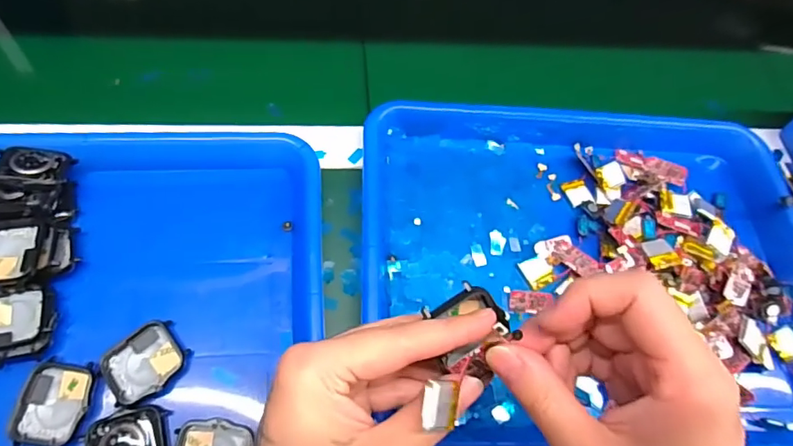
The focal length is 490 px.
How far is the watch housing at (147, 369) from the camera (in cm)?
30.3
